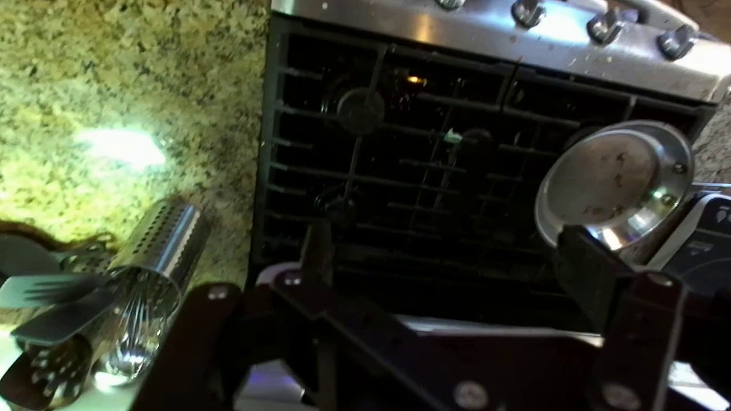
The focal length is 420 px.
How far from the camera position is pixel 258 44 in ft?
2.108

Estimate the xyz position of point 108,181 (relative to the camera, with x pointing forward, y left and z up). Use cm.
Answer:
(75.2, 46.5, 4.7)

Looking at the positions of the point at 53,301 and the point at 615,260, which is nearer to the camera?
the point at 615,260

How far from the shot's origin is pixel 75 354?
63.9cm

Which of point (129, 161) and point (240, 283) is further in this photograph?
point (240, 283)

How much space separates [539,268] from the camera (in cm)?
93.4

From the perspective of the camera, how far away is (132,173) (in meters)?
0.747

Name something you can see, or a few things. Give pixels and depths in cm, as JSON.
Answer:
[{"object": "stove", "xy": [456, 172], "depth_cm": 77.4}, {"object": "steel pan", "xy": [605, 176], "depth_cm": 79.8}]

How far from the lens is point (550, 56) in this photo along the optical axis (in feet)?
2.178

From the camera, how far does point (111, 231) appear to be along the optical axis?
0.809 m

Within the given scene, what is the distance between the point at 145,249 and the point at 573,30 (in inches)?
29.82

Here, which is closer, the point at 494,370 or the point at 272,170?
the point at 494,370

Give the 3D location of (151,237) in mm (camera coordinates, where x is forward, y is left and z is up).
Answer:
(685, 354, -49)

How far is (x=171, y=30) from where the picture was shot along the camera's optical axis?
0.625 m

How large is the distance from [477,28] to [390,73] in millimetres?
146

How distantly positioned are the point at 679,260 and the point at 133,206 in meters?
1.088

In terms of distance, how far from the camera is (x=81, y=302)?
1.985ft

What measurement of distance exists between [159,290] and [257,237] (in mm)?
202
